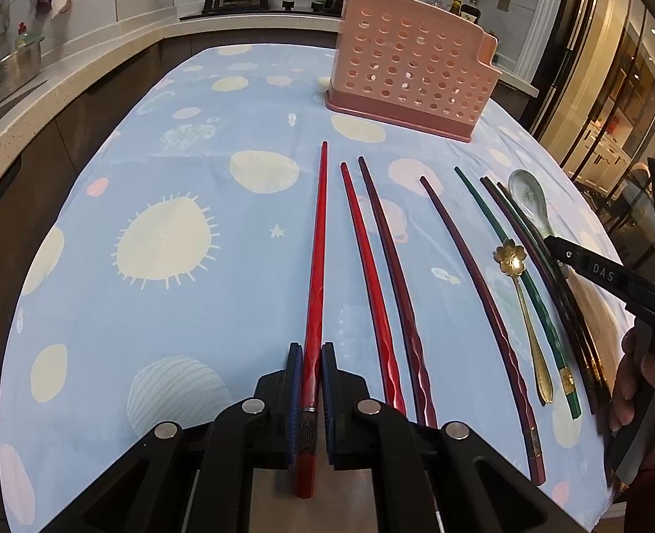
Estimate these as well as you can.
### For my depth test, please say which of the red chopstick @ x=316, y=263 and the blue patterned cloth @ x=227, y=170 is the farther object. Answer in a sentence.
Of the red chopstick @ x=316, y=263 and the blue patterned cloth @ x=227, y=170, the one with the larger depth is the blue patterned cloth.

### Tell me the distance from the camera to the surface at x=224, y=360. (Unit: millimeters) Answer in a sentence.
The camera is separated from the surface at x=224, y=360 by 117 mm.

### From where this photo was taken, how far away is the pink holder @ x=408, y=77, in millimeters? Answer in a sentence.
The range from the camera to the pink holder @ x=408, y=77 is 241 mm.

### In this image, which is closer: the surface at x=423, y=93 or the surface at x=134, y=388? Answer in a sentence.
When the surface at x=423, y=93 and the surface at x=134, y=388 are compared by distance to the camera, the closer is the surface at x=134, y=388.

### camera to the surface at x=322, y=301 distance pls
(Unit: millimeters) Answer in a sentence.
The surface at x=322, y=301 appears at a camera distance of 142 mm.

